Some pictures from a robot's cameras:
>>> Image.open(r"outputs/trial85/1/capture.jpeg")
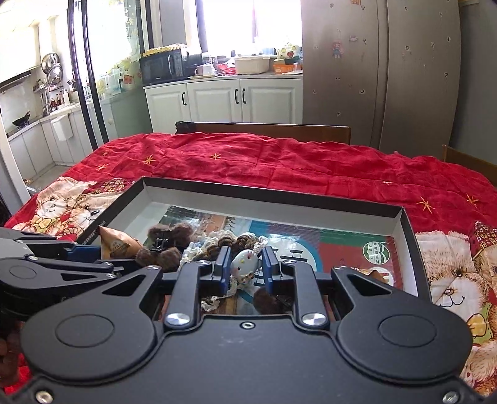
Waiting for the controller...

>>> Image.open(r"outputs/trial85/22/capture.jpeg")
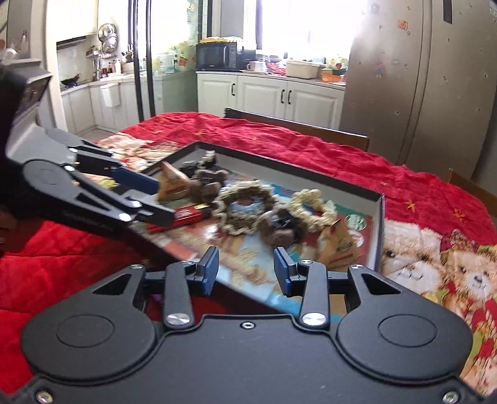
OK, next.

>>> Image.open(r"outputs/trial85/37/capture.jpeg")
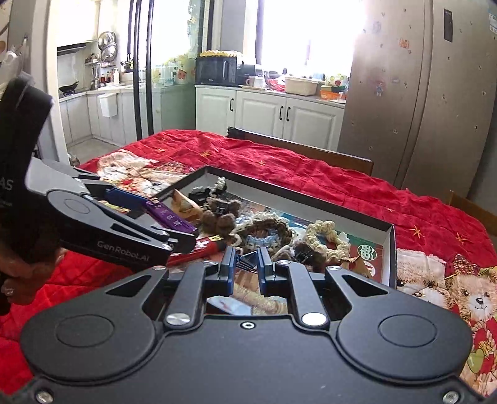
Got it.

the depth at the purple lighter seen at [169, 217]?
The purple lighter seen at [169, 217] sits about 22.6 centimetres away.
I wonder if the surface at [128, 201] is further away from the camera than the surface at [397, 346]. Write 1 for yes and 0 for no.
1
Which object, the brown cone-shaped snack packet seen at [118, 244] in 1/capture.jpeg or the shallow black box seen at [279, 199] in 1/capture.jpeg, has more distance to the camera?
The shallow black box is further.
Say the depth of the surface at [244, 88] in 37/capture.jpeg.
Depth: 174.8 centimetres.
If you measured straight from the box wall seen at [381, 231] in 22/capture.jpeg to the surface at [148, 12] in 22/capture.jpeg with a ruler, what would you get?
203.3 centimetres or so.
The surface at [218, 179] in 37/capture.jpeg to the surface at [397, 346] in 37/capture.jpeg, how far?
About 33.4 centimetres.
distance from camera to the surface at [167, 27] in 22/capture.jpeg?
Somewhere near 158.8 centimetres.
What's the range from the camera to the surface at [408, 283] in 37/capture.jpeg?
I'd say 23.3 centimetres.
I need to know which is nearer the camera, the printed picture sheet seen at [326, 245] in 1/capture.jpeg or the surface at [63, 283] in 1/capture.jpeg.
I'd say the surface at [63, 283] in 1/capture.jpeg.
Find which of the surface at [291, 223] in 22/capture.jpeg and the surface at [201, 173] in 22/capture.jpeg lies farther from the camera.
Probably the surface at [201, 173] in 22/capture.jpeg.
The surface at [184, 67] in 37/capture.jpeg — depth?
Roughly 192.1 centimetres from the viewpoint.
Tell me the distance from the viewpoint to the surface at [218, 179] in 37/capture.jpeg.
35.6 centimetres.
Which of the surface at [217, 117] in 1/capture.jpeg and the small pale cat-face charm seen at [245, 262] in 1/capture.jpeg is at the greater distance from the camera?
Probably the surface at [217, 117] in 1/capture.jpeg.
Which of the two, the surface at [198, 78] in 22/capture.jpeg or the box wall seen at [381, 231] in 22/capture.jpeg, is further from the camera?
Looks like the surface at [198, 78] in 22/capture.jpeg.
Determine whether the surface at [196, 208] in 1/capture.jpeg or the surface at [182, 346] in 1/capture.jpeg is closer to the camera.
That's the surface at [182, 346] in 1/capture.jpeg.
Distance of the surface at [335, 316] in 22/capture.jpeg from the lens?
That's 17.4 centimetres.
